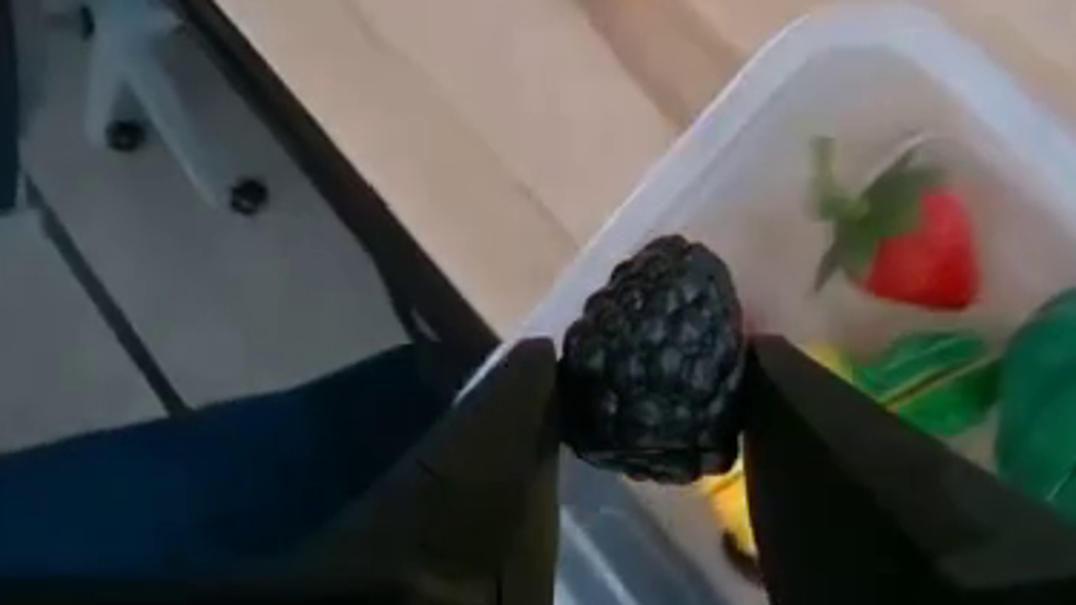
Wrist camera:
The camera sees the dark berry at pixel (655,359) at a depth of 9.7cm.
The red berry at pixel (925,248) sits 21.0cm from the camera.
The dark berry at pixel (655,359) has a width of 2.0cm.
